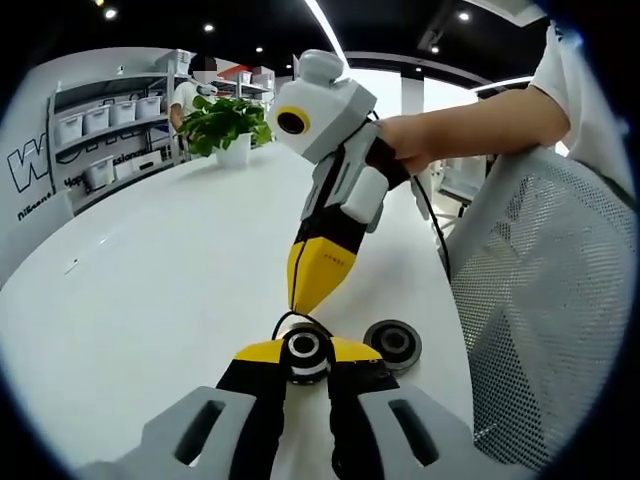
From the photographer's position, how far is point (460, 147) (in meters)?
0.171

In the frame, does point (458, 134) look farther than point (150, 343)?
Yes

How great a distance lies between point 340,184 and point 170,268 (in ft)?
0.715

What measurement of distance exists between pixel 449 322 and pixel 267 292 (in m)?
0.169

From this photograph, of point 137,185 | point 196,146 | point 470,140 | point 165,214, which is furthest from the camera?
point 137,185

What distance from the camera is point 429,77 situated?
12.174ft

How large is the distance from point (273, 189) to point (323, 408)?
43.3 cm

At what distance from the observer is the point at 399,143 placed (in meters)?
0.171

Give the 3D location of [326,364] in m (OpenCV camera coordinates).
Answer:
(0.006, 0.073, 0.114)

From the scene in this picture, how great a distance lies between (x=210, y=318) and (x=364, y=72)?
6.139 meters

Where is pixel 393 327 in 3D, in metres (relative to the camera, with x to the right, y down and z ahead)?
(0.055, 0.059, 0.134)

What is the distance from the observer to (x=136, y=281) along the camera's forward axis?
7.36 inches

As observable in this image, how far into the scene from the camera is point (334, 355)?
0.310 ft

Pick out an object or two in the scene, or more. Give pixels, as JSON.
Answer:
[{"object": "ceiling lights", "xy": [111, 15]}]

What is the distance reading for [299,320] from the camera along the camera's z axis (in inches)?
6.41

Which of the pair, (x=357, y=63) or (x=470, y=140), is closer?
(x=470, y=140)

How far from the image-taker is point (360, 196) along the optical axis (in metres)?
0.132

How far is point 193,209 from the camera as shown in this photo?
1.224 ft
